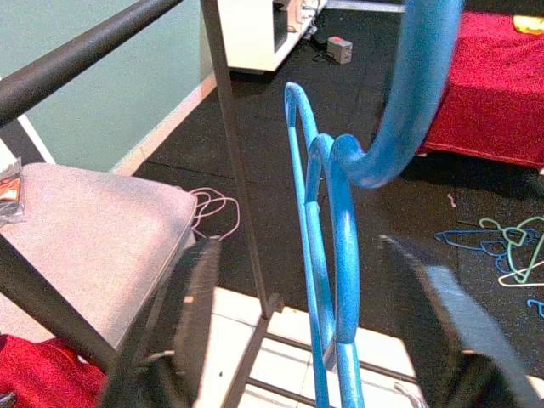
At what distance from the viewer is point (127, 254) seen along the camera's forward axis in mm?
683

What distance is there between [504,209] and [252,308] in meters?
0.89

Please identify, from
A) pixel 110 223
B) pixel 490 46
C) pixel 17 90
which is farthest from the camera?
pixel 490 46

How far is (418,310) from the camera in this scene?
83 millimetres

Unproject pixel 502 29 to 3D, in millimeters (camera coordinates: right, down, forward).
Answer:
(726, -534, 1084)

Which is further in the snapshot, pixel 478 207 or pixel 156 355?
pixel 478 207

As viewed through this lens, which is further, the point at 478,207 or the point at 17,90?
the point at 478,207

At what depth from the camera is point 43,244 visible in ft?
2.31

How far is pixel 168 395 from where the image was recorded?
0.239ft

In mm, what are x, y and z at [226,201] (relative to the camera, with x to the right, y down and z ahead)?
(-169, 7, 1268)

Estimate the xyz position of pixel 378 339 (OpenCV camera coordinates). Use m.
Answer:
(0.278, 0.369, 0.898)

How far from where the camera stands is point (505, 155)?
1.03m

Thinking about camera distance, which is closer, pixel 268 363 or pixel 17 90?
pixel 17 90

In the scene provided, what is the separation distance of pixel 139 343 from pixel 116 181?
852mm

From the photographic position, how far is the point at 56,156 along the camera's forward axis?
106.7 cm

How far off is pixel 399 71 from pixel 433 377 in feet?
0.22

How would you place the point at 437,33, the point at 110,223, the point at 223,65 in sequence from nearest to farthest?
the point at 437,33, the point at 223,65, the point at 110,223

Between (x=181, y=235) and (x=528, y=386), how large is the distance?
29.50 inches

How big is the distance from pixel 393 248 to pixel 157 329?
68 mm

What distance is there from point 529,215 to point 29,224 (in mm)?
1423

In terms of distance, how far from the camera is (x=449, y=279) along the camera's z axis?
0.08 metres

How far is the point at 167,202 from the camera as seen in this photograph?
0.79 meters

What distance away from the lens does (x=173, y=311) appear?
3.05 inches
